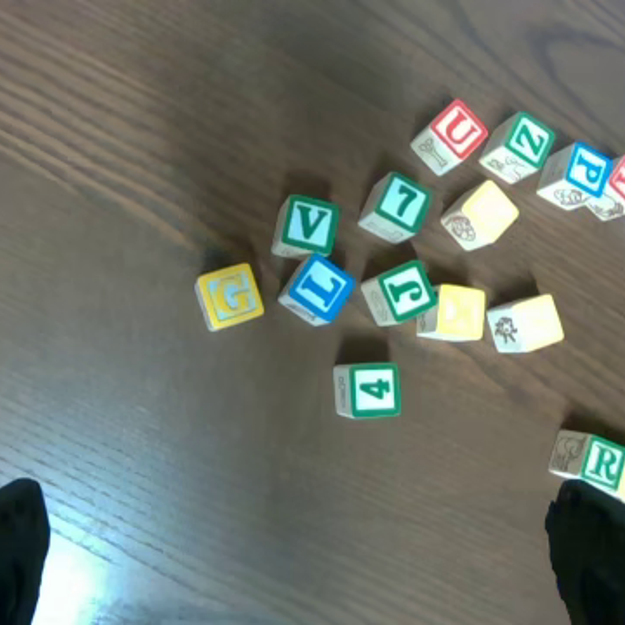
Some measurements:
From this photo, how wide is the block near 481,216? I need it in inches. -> I'd estimate 1.6 in.
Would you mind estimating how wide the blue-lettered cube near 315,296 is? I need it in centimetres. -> roughly 3.4 cm
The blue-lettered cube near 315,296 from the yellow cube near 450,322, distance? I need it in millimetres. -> That's roughly 85 mm.
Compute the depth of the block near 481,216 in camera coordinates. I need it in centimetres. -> Estimated at 34.9 cm.
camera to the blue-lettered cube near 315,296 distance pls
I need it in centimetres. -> About 32.0 cm from the camera.
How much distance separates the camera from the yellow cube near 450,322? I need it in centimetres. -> Looks like 33.9 cm.
